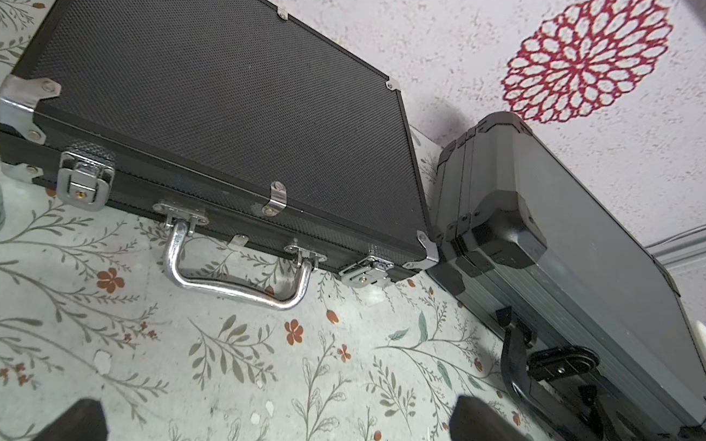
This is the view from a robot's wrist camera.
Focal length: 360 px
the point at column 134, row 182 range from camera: 7.4 inches
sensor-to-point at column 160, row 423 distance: 7.0 inches
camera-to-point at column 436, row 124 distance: 22.0 inches
